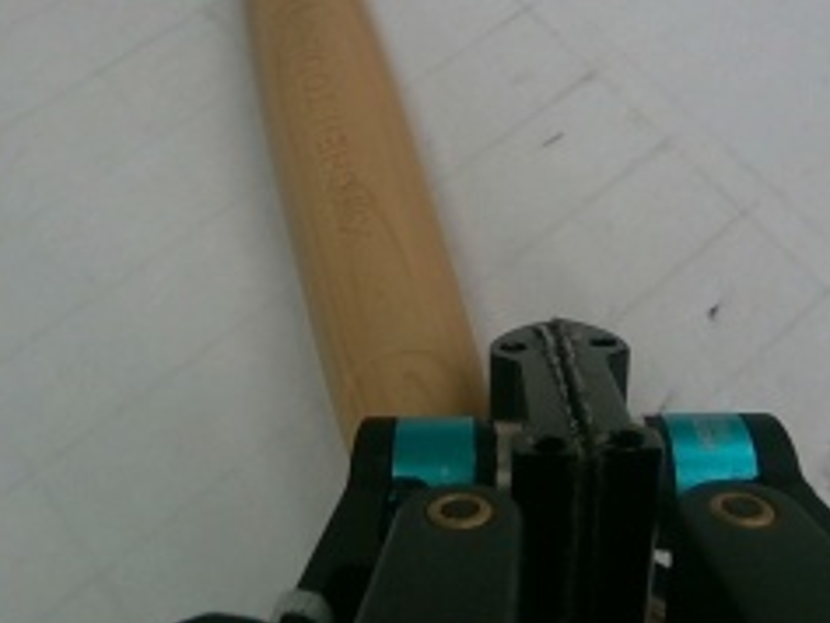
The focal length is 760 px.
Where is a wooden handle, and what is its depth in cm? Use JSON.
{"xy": [404, 369], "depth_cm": 9.9}
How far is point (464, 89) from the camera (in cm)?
13.9
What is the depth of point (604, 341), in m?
0.10
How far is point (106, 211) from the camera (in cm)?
12.9
